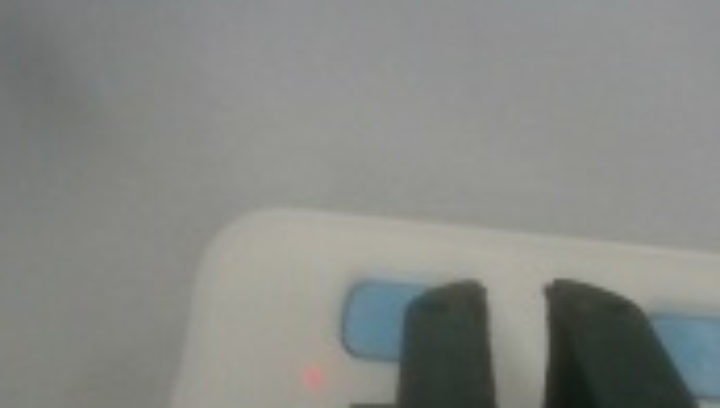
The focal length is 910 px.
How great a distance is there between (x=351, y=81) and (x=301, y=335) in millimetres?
60

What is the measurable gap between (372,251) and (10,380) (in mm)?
77

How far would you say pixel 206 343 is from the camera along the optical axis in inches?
5.27

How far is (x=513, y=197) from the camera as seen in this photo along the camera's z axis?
0.163 metres

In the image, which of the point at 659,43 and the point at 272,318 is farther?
the point at 659,43

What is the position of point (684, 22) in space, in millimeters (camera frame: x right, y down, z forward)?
(60, -34, 167)

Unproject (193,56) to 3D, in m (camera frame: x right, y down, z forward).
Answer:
(-0.031, -0.028, 0.180)

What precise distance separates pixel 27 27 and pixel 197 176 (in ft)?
0.155

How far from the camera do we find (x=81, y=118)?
0.588ft

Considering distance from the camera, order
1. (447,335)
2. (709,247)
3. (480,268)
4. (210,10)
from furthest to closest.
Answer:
(210,10)
(709,247)
(480,268)
(447,335)

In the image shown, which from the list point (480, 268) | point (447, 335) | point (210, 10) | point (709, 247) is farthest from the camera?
point (210, 10)

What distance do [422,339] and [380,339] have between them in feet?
0.134

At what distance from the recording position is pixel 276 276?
0.444ft

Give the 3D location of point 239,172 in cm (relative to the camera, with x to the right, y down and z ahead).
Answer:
(-2.2, -0.5, 17.2)

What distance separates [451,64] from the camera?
172mm

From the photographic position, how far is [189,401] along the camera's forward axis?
5.19 inches

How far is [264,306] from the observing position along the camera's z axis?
0.134m

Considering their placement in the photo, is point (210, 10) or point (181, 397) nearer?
point (181, 397)

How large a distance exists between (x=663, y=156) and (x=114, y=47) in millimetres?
106

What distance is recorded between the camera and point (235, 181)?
0.563ft

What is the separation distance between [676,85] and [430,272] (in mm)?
66

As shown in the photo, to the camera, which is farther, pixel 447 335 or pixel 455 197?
pixel 455 197

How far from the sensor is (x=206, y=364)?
133 millimetres
